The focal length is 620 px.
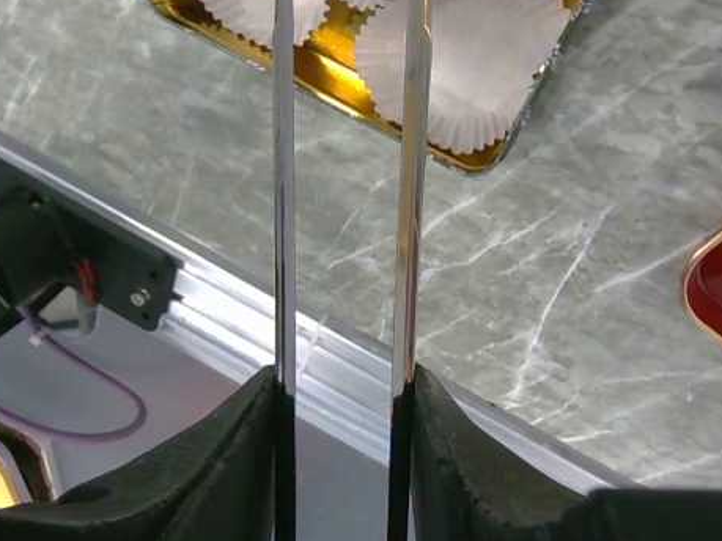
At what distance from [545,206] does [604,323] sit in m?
0.075

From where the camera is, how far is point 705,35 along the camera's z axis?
0.253 m

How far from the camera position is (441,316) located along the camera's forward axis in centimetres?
36.7

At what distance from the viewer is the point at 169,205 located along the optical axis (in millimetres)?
397

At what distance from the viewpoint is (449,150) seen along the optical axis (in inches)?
10.74

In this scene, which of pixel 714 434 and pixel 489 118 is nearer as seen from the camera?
pixel 489 118

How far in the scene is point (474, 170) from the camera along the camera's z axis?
10.28 inches

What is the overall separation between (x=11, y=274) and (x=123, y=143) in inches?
4.20

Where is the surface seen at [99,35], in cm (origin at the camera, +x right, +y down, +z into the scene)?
(-14.6, -13.1, 35.2)

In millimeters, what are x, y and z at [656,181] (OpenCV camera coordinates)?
(137, -41, 287)

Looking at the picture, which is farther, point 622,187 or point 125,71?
point 125,71

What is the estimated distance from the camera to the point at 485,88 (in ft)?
0.934

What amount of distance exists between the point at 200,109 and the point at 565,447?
30.0 centimetres

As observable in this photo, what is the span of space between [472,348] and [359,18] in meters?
0.196

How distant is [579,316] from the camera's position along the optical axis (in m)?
0.335

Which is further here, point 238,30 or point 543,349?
point 543,349

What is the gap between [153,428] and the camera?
1.704 feet

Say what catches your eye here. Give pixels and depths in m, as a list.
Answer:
- tin (324, 80): 0.279 m
